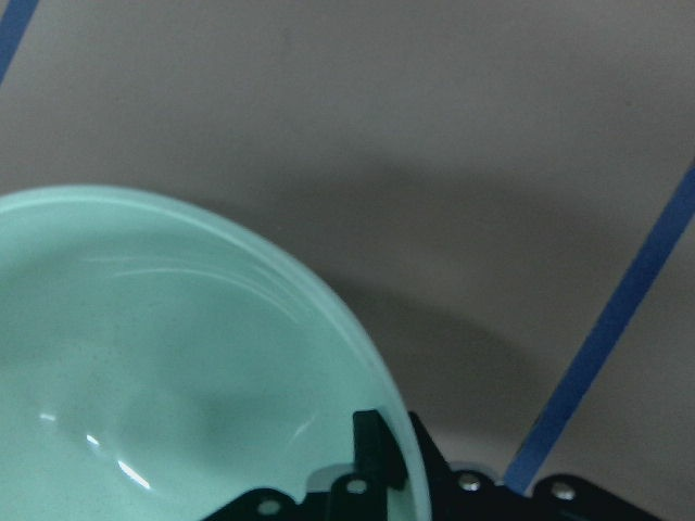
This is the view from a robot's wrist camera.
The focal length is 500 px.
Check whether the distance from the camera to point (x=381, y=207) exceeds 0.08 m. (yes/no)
Yes.
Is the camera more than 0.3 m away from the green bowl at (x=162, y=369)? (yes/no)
No.
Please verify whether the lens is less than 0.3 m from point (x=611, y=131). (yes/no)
Yes.
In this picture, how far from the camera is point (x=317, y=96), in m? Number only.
0.173
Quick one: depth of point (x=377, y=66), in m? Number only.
0.171
